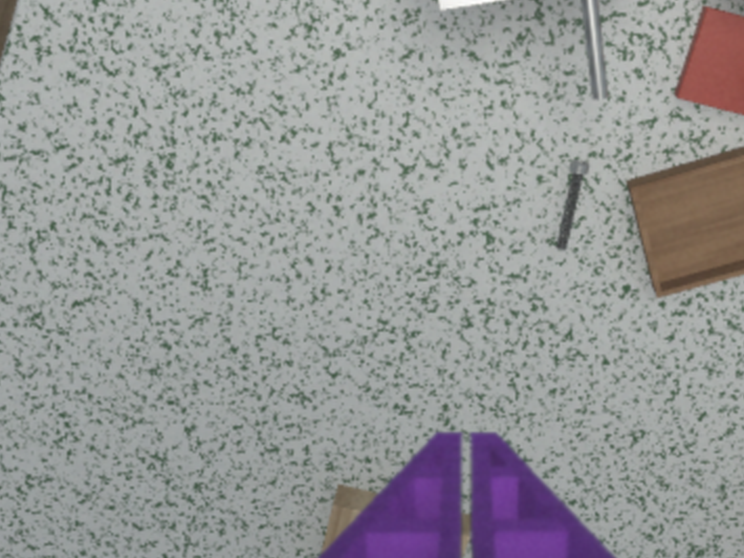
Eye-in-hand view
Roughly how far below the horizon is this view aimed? 68 deg.
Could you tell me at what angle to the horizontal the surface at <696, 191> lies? 0 deg.
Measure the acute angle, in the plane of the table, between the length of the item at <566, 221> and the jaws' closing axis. 80 deg.
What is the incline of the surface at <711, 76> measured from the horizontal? 0 deg.
